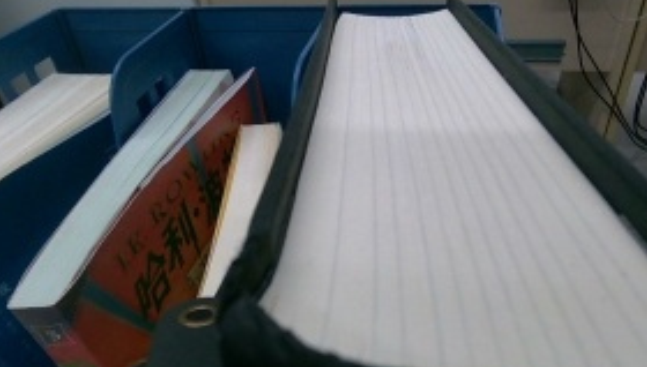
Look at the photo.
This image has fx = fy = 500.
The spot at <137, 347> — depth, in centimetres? 19.1
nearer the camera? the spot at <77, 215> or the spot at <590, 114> spot at <77, 215>
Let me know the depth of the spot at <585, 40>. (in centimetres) 128.4
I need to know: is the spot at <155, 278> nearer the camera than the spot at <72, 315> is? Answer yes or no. No.
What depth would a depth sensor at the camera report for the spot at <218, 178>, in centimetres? 25.3
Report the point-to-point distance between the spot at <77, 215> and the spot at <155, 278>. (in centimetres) 3.8
